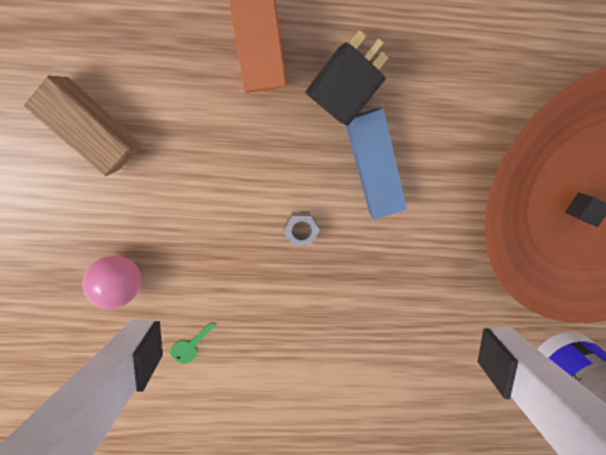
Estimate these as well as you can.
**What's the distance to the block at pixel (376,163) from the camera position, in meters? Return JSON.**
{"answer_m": 0.301}

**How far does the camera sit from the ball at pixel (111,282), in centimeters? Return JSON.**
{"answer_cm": 29.4}

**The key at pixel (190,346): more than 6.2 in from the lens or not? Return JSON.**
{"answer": true}

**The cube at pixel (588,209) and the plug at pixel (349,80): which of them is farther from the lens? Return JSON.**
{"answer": "cube"}

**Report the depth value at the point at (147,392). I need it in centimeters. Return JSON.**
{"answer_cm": 37.6}

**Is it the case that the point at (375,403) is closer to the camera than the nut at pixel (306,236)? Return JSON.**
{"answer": false}

